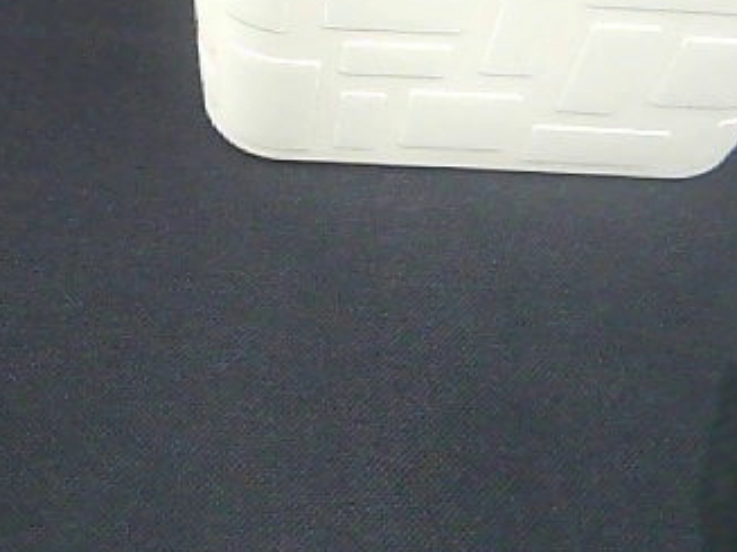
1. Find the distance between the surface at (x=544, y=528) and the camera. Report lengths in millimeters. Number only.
355
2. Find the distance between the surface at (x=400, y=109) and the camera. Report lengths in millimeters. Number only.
389
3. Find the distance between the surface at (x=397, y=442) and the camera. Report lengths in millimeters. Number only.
363
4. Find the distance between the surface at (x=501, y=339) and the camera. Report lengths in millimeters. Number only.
387
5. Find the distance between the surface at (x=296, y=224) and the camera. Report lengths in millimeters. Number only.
401
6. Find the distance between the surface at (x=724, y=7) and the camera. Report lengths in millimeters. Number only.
348
